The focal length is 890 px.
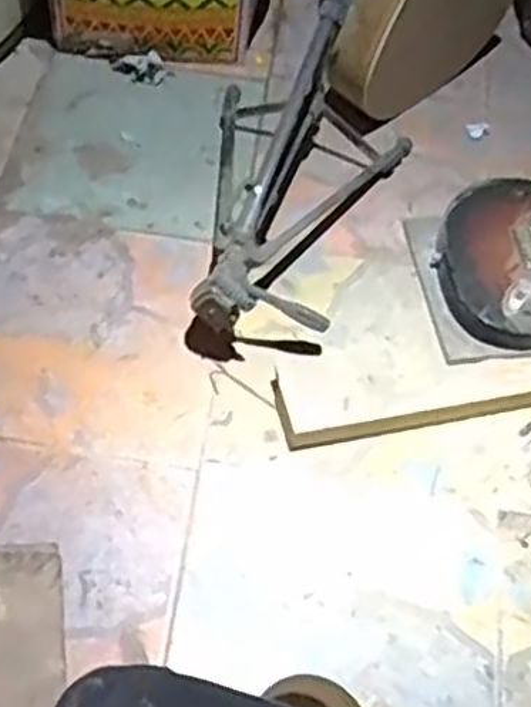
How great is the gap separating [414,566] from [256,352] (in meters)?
0.37

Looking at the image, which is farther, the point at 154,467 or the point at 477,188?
the point at 477,188

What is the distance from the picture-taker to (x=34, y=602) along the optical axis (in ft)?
3.64

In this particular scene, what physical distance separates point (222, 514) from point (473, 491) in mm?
340

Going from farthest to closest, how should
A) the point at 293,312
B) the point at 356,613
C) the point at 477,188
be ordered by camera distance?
the point at 477,188, the point at 293,312, the point at 356,613

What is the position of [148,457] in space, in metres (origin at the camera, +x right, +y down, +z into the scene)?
(-0.158, 0.141, 1.197)

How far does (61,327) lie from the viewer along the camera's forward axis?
4.218 ft

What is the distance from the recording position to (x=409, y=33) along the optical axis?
4.932 feet

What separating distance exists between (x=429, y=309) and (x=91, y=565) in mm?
616

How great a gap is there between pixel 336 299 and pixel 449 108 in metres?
0.54

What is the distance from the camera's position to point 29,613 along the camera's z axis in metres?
1.11

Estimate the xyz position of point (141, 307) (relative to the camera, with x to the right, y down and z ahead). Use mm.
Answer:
(-183, -67, 1313)

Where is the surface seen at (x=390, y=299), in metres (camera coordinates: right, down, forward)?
(0.186, -0.080, 1.358)

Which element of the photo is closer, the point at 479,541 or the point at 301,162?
the point at 479,541

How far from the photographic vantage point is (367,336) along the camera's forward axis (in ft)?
4.34

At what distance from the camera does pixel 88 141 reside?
1470mm

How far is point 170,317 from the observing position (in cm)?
131.0

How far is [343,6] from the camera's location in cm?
132.3

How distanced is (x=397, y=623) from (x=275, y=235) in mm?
630

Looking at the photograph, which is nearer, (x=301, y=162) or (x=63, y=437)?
(x=63, y=437)

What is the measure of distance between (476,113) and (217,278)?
2.351 ft

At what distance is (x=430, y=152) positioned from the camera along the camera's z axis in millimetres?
1543

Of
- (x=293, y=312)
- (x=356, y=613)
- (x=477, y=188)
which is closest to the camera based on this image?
(x=356, y=613)
